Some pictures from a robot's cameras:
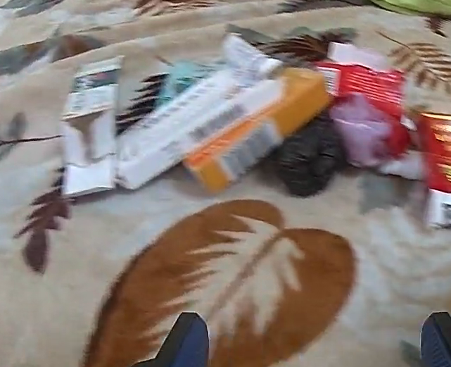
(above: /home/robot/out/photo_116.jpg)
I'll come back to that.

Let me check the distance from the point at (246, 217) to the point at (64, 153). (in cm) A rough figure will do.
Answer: The vector from the point at (246, 217) to the point at (64, 153) has a length of 14 centimetres.
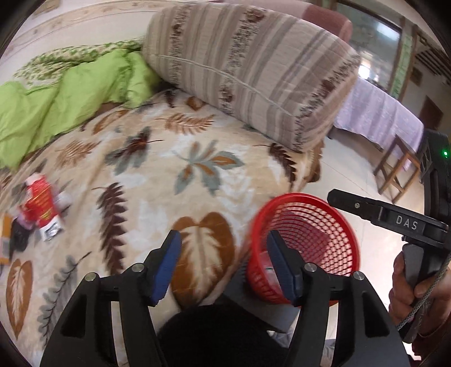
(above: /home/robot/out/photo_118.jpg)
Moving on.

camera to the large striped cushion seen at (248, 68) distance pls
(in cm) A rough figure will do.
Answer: The scene depth at the large striped cushion seen at (248, 68) is 36 centimetres.
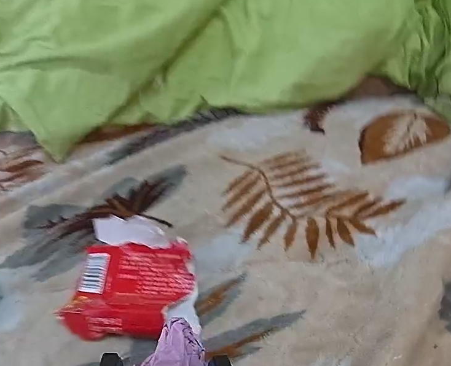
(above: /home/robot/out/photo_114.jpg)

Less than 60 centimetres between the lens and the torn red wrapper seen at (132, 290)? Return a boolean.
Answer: true
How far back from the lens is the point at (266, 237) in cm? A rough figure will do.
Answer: The distance between the lens and the point at (266, 237) is 28 centimetres.
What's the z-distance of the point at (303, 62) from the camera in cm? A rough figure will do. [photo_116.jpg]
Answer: The estimated depth of the point at (303, 62) from the camera is 43 centimetres.
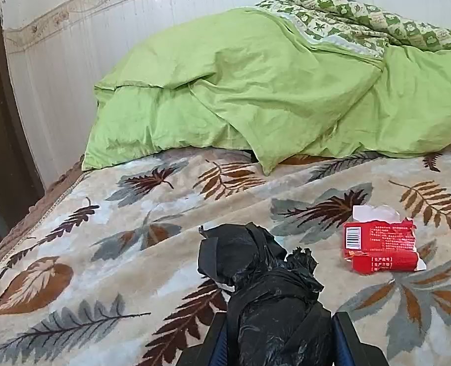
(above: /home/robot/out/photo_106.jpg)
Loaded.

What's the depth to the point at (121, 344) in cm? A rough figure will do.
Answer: The distance from the camera to the point at (121, 344) comes out to 24 centimetres.
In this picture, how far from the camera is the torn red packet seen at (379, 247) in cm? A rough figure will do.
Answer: The estimated depth of the torn red packet seen at (379, 247) from the camera is 30 centimetres.
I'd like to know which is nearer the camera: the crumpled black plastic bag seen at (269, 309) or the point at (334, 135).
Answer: Between the crumpled black plastic bag seen at (269, 309) and the point at (334, 135), the lens is nearest to the crumpled black plastic bag seen at (269, 309).
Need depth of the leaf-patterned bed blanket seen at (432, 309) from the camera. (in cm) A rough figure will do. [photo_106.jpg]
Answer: From where the picture was taken, the leaf-patterned bed blanket seen at (432, 309) is about 21 centimetres away.
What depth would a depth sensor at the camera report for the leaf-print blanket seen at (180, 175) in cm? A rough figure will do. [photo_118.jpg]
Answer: Seen from the camera, the leaf-print blanket seen at (180, 175) lies at a depth of 31 centimetres.
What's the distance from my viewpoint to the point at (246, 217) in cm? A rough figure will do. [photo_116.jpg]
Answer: The estimated depth of the point at (246, 217) from the camera is 27 centimetres.
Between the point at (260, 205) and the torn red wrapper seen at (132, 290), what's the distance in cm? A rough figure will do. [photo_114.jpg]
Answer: The vector from the point at (260, 205) to the torn red wrapper seen at (132, 290) has a length of 13 centimetres.
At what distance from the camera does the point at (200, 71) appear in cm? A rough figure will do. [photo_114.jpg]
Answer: The scene depth at the point at (200, 71) is 49 centimetres.
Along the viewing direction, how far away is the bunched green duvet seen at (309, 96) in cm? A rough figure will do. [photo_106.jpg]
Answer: Seen from the camera, the bunched green duvet seen at (309, 96) lies at a depth of 53 centimetres.
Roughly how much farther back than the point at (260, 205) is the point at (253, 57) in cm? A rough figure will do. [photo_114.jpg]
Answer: The depth offset of the point at (253, 57) relative to the point at (260, 205) is 17 centimetres.
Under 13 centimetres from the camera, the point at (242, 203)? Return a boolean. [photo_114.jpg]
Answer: false
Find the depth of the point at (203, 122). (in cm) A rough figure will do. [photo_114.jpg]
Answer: The point at (203, 122) appears at a camera distance of 47 centimetres.
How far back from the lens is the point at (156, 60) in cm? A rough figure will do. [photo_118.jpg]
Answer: The distance from the camera to the point at (156, 60) is 50 centimetres.
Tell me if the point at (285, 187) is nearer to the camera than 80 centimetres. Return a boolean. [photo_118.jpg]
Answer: true
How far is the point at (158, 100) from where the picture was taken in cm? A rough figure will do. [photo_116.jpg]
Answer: Measured from the camera, the point at (158, 100) is 32 centimetres away.
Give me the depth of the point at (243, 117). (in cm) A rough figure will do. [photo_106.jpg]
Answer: Looking through the camera, the point at (243, 117) is about 54 centimetres away.
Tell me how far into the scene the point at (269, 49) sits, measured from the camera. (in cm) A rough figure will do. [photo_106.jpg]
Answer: The image puts the point at (269, 49) at a depth of 56 centimetres.
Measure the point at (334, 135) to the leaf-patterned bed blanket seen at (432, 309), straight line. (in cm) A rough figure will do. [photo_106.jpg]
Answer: The leaf-patterned bed blanket seen at (432, 309) lies at a distance from the point at (334, 135) of about 41 centimetres.
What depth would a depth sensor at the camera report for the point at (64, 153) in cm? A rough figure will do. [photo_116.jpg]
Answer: Along the camera's viewing axis, the point at (64, 153) is 30 centimetres out.
